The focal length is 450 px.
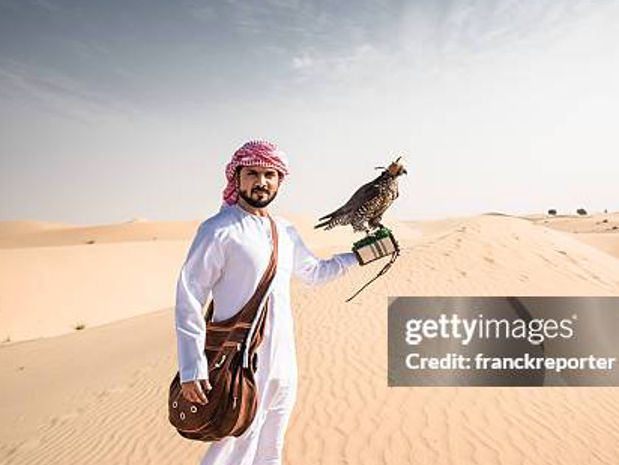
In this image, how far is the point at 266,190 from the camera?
2.75 meters

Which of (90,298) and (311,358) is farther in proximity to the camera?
(90,298)

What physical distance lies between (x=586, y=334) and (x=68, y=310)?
1635 centimetres

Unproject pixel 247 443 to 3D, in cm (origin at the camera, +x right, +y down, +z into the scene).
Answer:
(-37, 124, 264)

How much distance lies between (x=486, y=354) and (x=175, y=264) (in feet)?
71.4

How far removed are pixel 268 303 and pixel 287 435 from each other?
2.63m

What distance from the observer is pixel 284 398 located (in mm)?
2770

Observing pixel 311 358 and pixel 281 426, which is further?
pixel 311 358

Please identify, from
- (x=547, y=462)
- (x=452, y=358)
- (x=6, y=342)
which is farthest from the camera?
(x=6, y=342)

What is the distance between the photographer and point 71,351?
9837 mm

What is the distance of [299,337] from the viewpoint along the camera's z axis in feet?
24.1

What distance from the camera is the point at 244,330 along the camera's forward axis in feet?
8.38

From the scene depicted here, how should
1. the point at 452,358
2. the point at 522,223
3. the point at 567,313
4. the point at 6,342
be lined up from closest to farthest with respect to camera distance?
the point at 452,358 < the point at 567,313 < the point at 6,342 < the point at 522,223

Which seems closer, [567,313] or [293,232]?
[293,232]

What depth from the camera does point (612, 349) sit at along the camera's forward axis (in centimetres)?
706

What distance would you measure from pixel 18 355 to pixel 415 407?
9.05 meters

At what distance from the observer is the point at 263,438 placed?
2.82 metres

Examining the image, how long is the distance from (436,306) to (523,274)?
2745 mm

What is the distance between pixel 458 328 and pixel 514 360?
104 centimetres

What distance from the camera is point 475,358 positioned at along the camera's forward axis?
21.2 feet

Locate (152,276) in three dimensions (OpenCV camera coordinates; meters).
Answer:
(-7.97, 2.23, 22.93)

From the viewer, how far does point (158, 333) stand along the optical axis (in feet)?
32.0

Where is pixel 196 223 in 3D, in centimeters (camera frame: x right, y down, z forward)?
(-1281, -97, 5114)
